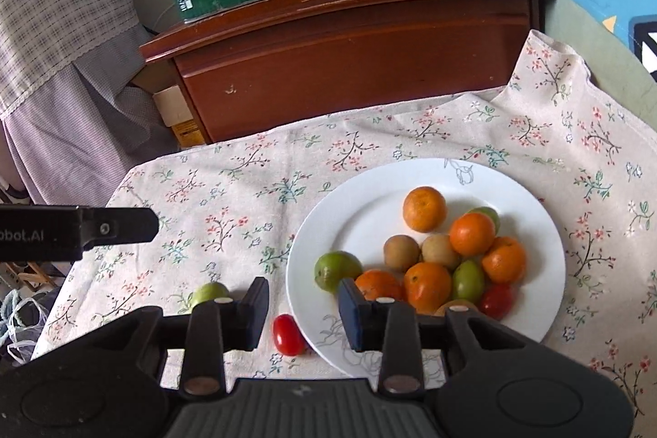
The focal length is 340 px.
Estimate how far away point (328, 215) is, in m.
0.28
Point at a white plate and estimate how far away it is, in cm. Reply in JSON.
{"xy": [360, 215], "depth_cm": 27.8}
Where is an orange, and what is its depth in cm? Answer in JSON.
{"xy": [423, 206], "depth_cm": 23.4}
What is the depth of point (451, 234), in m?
0.20
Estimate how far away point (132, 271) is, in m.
0.32
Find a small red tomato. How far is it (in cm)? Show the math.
Location: (286, 334)
Edges: (274, 342), (299, 329)
Size in pixels = √((299 - 274)² + (342 - 329)²) = 28 px
Physical size ≈ 1.8 cm
Depth = focal length · physical size / size in pixels = 340 · 1.8 / 28 = 21.9 cm
